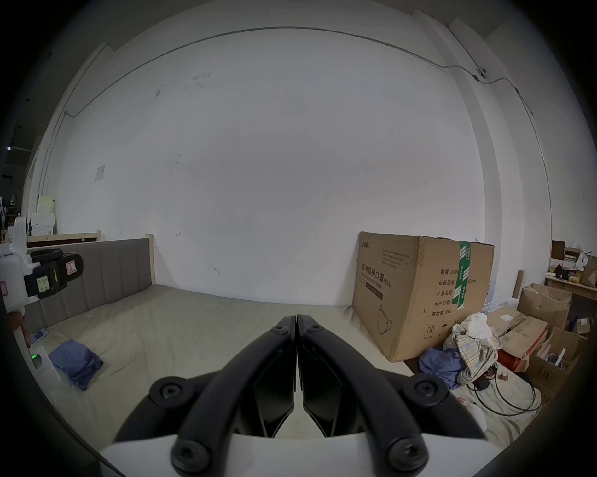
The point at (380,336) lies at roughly 66 cm from the camera.
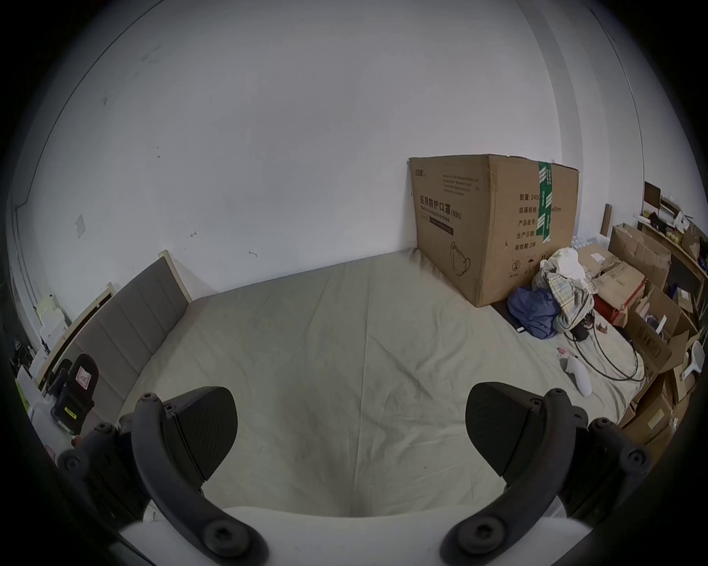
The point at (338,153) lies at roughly 89 cm from the camera.
